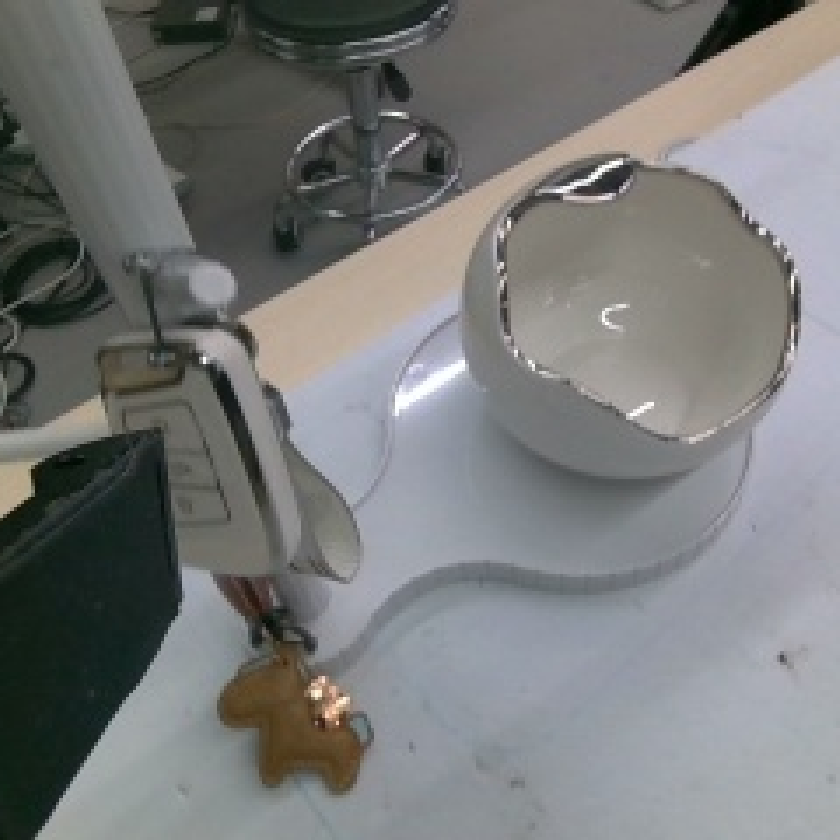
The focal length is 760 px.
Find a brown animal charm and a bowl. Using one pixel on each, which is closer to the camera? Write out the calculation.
Brown animal charm: at (285, 701), depth ≈ 27.4 cm
Bowl: at (628, 288), depth ≈ 34.7 cm
Comparison: 27.4 < 34.7
Answer: brown animal charm
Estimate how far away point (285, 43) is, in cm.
104.0
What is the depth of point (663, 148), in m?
0.526
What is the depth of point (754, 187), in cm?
47.0
